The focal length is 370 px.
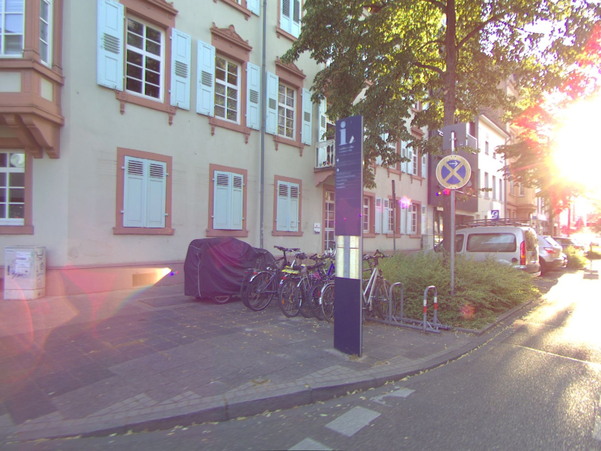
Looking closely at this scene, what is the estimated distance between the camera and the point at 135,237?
899cm

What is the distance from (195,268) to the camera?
23.0ft

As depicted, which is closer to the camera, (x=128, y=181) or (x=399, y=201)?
(x=128, y=181)

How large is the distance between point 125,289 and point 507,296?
8.39 m

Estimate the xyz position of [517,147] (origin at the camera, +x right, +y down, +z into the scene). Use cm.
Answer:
(1227, -423, 2079)

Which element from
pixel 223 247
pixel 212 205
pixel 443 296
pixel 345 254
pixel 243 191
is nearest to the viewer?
pixel 345 254

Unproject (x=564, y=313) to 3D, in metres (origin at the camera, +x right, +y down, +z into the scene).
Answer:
(5.12, 1.64, 7.10)

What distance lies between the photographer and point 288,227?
1279 centimetres

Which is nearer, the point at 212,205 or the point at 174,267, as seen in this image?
the point at 174,267

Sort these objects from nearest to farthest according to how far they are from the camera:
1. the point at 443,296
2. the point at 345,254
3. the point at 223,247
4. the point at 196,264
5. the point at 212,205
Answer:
the point at 345,254 → the point at 443,296 → the point at 196,264 → the point at 223,247 → the point at 212,205

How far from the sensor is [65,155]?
7868 mm

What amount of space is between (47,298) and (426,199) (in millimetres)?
18748

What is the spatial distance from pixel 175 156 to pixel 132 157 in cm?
113

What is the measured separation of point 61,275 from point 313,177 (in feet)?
28.1

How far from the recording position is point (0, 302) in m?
7.00

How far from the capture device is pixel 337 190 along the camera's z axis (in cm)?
463

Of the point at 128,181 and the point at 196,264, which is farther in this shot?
the point at 128,181

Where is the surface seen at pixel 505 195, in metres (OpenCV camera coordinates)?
(19.26, -2.73, 34.56)

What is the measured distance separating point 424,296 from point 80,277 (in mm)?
7172

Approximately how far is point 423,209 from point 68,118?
17.8 metres

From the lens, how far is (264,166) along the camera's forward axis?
12.0 m

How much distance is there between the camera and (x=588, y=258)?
73.6ft

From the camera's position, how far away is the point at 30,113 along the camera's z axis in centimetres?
719
